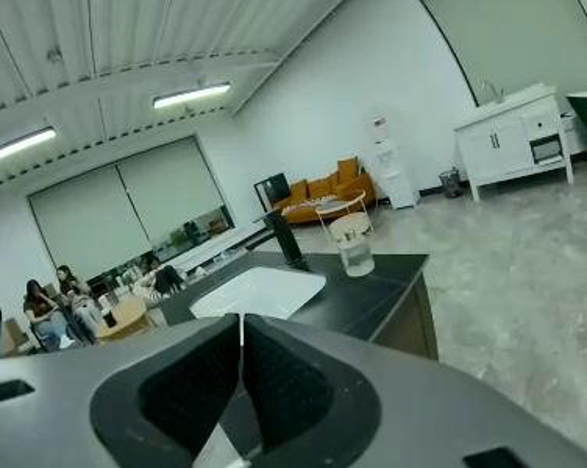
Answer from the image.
does the spot at (x=358, y=92) sit further than 700 centimetres away from the lens
Answer yes or no.
Answer:
No
What distance is the spot at (x=155, y=52) from the camera at? Write numbers in words.
Answer:
One hundred eighty-seven centimetres
Estimate depth: the spot at (x=42, y=164). Write numbers in words.
Answer:
Two hundred fifty centimetres
How far is the spot at (x=436, y=169) from where the picture was taken? Write numbers in words.
Answer:
Two hundred eighty-four centimetres
